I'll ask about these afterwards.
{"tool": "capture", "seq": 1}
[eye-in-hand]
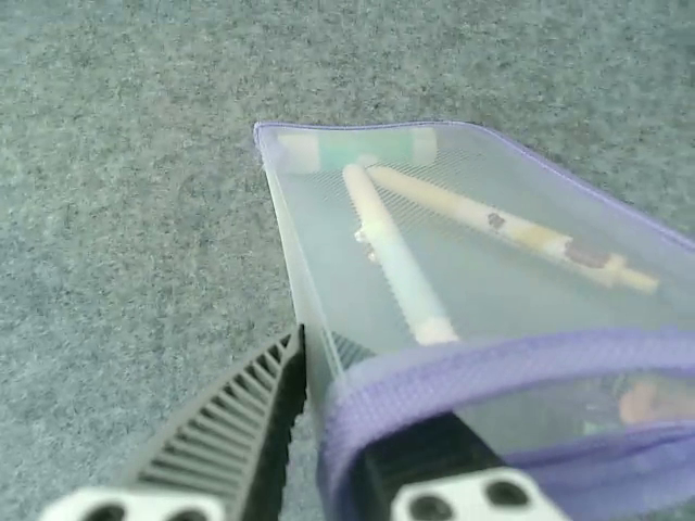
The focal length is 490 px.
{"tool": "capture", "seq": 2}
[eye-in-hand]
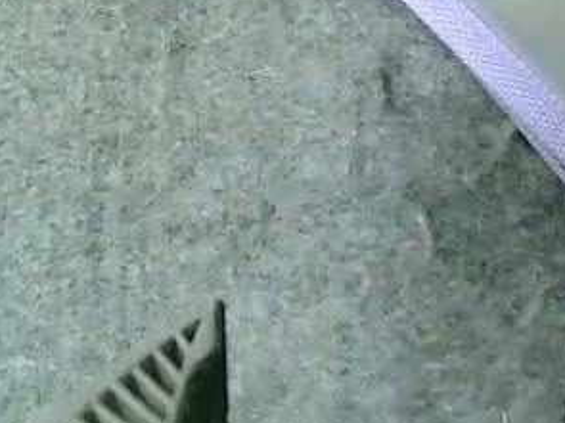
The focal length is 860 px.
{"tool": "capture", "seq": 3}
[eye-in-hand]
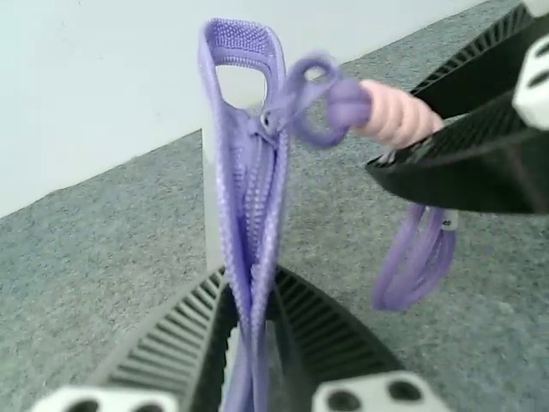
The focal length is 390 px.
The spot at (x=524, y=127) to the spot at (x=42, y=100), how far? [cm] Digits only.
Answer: 47.1
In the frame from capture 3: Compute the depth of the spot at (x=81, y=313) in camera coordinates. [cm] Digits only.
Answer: 33.8
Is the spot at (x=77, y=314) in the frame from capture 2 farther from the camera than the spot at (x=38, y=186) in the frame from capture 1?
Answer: No
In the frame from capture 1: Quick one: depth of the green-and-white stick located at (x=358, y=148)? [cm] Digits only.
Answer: 26.1
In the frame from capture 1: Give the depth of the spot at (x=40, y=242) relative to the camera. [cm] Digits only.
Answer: 26.8
